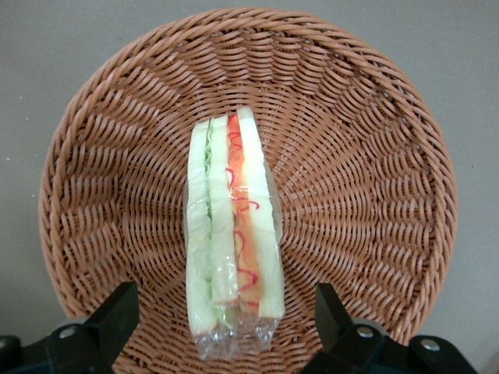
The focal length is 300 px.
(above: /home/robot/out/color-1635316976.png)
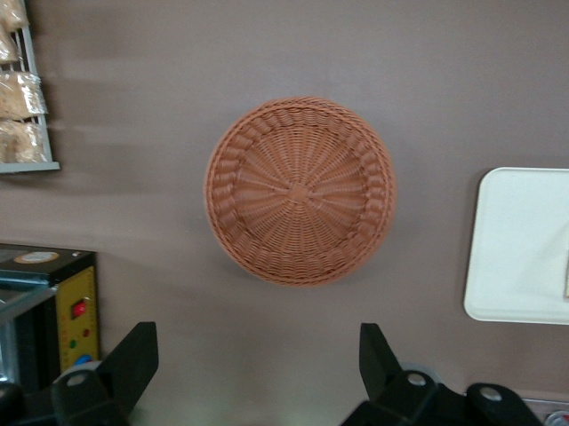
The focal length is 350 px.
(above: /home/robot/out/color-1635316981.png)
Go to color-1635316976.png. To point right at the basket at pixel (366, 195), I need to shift 4.3 in right and 1.3 in up.
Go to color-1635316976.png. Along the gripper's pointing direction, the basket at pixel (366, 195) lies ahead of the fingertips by 3.7 in.
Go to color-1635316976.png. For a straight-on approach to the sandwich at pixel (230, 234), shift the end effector 0.0 in right and 1.2 in up.
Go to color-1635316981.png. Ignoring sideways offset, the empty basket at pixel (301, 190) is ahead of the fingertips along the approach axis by 16.2 in.
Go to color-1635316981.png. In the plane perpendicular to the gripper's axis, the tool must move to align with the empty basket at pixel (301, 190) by 1.5 in right and 1.2 in up.
